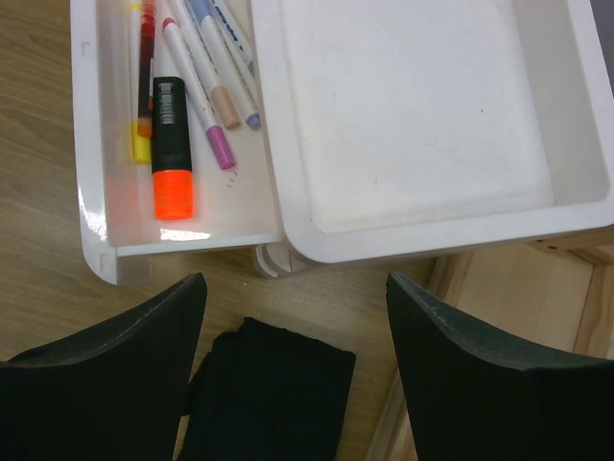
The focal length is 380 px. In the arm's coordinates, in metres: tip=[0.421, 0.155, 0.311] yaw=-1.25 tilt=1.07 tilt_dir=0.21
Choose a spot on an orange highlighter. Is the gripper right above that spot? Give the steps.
Orange highlighter: pixel (171, 156)
Going straight down, the gripper lands at: (255, 298)
Error right in the picture ≈ -0.070 m
Error up in the picture ≈ 0.095 m
Picture right, in the arm's axes = (cos(yaw), sin(yaw)) = (cos(-1.25), sin(-1.25)) = (0.315, -0.949)
Picture up, in the arm's axes = (-sin(yaw), cos(yaw)) = (0.949, 0.315)
Move = error right * picture right + error up * picture up = -0.070 * (0.315, -0.949) + 0.095 * (0.949, 0.315) = (0.068, 0.096) m
New position = tip + move = (0.421, 0.155) + (0.068, 0.096) = (0.489, 0.251) m
Distance to move = sqrt(0.068^2 + 0.096^2) = 0.118 m
Lined up (within 0.02 m)? 0.118 >= 0.02, so no
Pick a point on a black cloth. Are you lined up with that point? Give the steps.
Black cloth: pixel (267, 398)
Going straight down, the gripper lands at: (255, 298)
Error right in the picture ≈ 0.010 m
Error up in the picture ≈ -0.096 m
Picture right, in the arm's axes = (cos(yaw), sin(yaw)) = (cos(-1.25), sin(-1.25)) = (0.315, -0.949)
Picture up, in the arm's axes = (-sin(yaw), cos(yaw)) = (0.949, 0.315)
Move = error right * picture right + error up * picture up = 0.010 * (0.315, -0.949) + (-0.096) * (0.949, 0.315) = (-0.088, -0.040) m
New position = tip + move = (0.421, 0.155) + (-0.088, -0.040) = (0.333, 0.115) m
Distance to move = sqrt((-0.088)^2 + (-0.040)^2) = 0.097 m
Lined up (within 0.02 m)? 0.097 >= 0.02, so no
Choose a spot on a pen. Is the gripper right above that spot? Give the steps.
Pen: pixel (174, 36)
Going straight down, the gripper lands at: (255, 298)
Error right in the picture ≈ -0.074 m
Error up in the picture ≈ 0.190 m
Picture right, in the arm's axes = (cos(yaw), sin(yaw)) = (cos(-1.25), sin(-1.25)) = (0.315, -0.949)
Picture up, in the arm's axes = (-sin(yaw), cos(yaw)) = (0.949, 0.315)
Move = error right * picture right + error up * picture up = -0.074 * (0.315, -0.949) + 0.190 * (0.949, 0.315) = (0.157, 0.130) m
New position = tip + move = (0.421, 0.155) + (0.157, 0.130) = (0.578, 0.285) m
Distance to move = sqrt(0.157^2 + 0.130^2) = 0.204 m
Lined up (within 0.02 m)? 0.204 >= 0.02, so no
